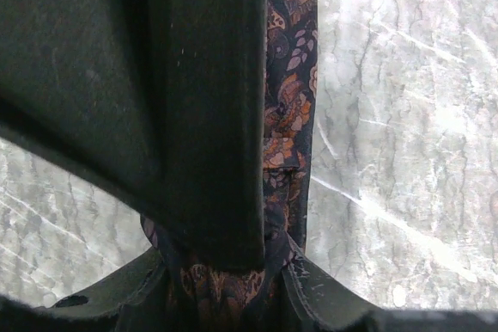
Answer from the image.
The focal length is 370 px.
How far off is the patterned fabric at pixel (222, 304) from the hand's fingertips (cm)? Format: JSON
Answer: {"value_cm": 4.9}
